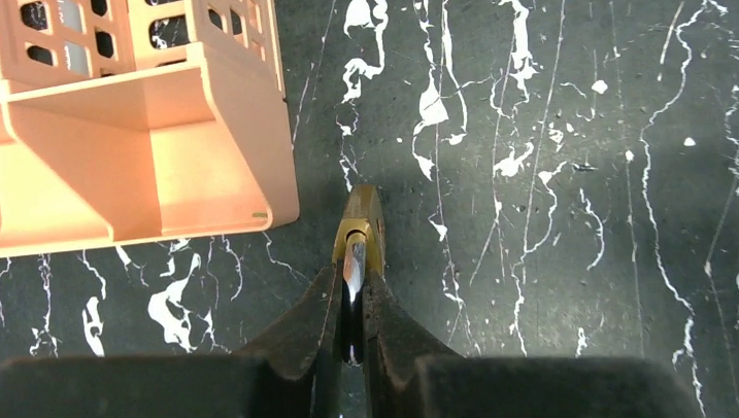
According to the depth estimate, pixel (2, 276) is 271 mm from the camera.
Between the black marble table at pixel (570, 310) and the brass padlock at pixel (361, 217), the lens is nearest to the brass padlock.
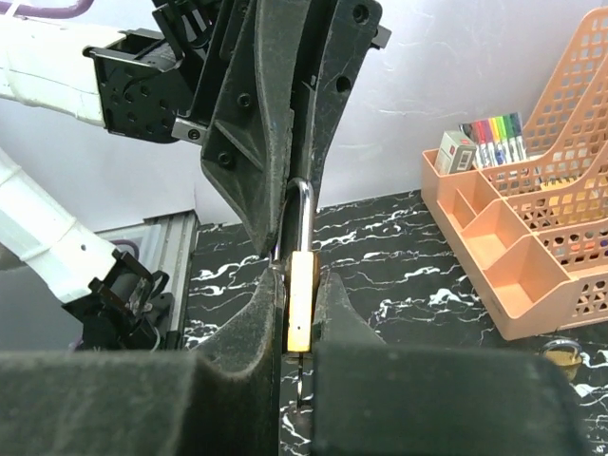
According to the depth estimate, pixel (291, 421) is 77 mm from the camera.
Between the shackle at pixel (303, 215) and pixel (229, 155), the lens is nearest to the shackle at pixel (303, 215).
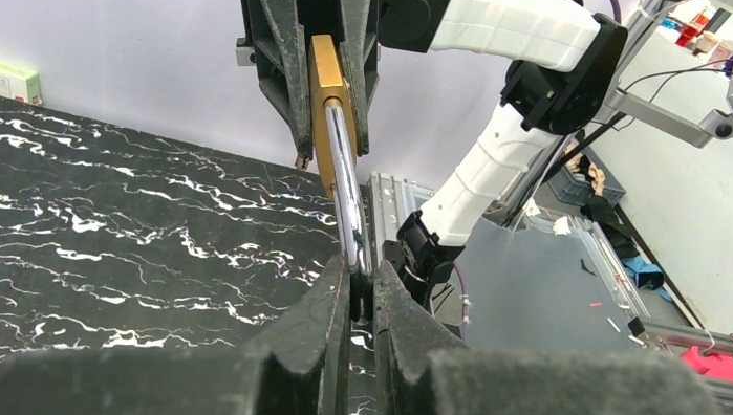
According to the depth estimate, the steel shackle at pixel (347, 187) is 142 mm from the camera.
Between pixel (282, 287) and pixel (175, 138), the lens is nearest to pixel (282, 287).
